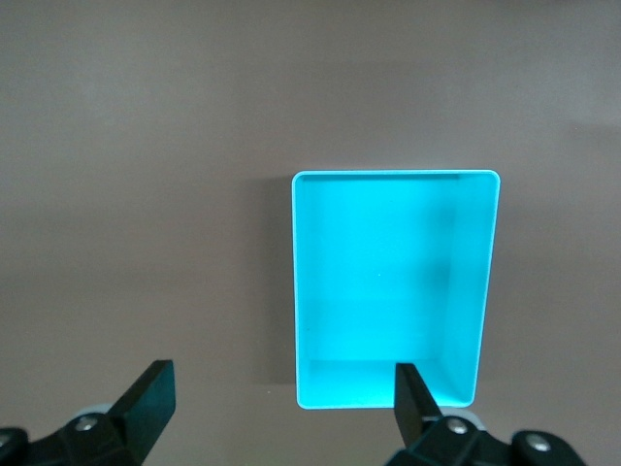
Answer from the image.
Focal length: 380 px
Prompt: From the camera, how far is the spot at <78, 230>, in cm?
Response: 54.8

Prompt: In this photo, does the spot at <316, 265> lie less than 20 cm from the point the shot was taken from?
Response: no

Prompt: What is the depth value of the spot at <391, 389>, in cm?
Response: 53.2

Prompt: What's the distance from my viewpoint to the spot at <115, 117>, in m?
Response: 0.510

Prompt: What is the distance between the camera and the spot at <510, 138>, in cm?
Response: 51.6

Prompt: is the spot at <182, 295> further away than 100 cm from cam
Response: no

